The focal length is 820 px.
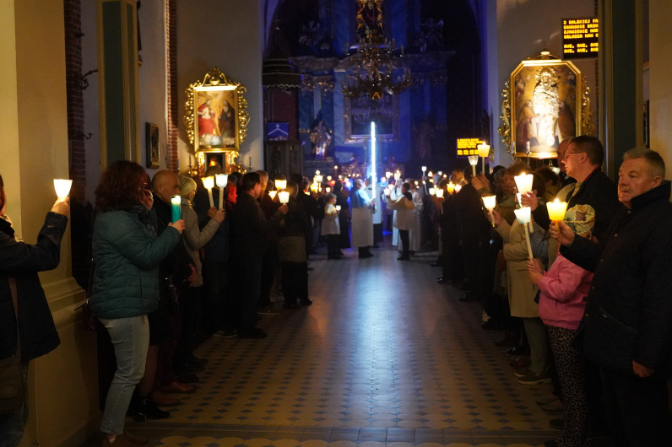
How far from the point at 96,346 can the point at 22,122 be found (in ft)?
5.69

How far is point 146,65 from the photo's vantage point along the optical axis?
14.7 meters

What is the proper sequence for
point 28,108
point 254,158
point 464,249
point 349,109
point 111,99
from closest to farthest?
point 28,108, point 111,99, point 464,249, point 254,158, point 349,109

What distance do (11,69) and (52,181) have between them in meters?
0.79

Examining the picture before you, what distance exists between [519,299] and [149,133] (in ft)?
32.1

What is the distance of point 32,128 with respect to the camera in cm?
472

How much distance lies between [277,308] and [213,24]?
27.2ft

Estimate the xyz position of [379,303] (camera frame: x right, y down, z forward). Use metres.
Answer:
(0.61, 1.12, 11.56)

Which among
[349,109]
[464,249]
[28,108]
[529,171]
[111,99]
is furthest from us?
[349,109]

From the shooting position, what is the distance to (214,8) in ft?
56.8

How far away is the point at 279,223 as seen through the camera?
1050 centimetres

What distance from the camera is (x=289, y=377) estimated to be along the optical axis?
7194 mm

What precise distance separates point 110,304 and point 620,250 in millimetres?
2798

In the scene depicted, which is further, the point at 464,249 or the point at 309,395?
the point at 464,249

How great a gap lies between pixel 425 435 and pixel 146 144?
33.8 ft

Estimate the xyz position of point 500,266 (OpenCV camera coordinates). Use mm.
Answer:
(1588, 412, 8007)

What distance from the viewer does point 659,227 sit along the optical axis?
3844mm

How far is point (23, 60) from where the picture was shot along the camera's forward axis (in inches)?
182

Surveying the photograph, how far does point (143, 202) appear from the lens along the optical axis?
5030 mm

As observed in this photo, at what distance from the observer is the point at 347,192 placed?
21.6 metres

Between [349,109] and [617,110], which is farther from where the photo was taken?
[349,109]

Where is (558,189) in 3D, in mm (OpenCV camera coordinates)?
(1750, -270, 6525)

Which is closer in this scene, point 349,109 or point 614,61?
point 614,61
